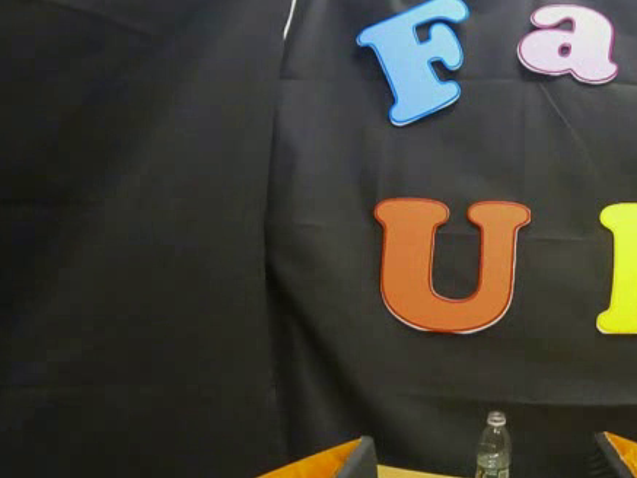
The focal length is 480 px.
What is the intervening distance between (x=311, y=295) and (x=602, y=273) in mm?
577

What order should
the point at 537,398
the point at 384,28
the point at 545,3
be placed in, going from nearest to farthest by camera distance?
the point at 537,398 < the point at 545,3 < the point at 384,28

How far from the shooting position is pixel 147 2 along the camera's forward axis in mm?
748

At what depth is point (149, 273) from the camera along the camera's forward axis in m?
0.800

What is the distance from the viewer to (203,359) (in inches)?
33.81

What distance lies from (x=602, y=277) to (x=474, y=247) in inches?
9.94

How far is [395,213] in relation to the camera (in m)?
0.913

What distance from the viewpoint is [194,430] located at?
819 millimetres

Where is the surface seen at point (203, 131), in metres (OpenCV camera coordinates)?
(-0.241, -0.230, 0.885)

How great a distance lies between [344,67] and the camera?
1005 millimetres

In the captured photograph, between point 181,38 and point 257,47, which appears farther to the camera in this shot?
point 257,47

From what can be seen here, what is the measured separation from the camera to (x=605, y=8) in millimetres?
754

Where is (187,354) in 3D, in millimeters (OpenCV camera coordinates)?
(-263, 237, 835)

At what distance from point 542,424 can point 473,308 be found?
29.0 cm

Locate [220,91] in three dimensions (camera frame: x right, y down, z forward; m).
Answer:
(-0.223, -0.332, 0.907)

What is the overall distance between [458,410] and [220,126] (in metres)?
0.778

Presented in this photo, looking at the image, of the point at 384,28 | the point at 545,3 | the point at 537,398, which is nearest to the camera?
the point at 537,398

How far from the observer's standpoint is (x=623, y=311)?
27.09 inches

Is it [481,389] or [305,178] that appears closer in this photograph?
[481,389]

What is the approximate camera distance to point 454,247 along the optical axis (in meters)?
0.855

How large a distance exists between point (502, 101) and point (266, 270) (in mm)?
635

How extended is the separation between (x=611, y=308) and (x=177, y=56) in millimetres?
989

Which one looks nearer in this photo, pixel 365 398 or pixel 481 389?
pixel 481 389
